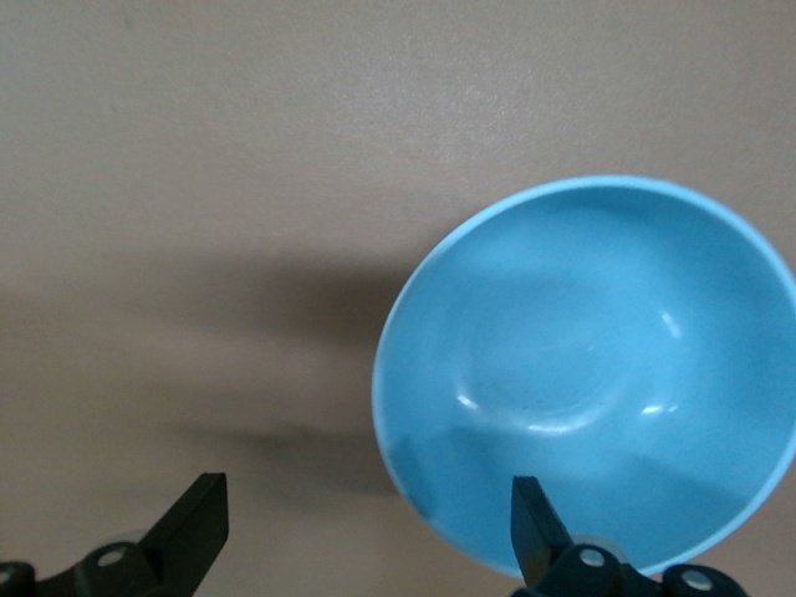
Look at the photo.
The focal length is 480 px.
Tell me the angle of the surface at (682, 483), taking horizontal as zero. 65°
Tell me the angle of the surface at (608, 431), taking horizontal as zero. 32°
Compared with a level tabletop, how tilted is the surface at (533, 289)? 18°
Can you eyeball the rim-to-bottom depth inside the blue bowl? 48 mm
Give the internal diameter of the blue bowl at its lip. 128 mm
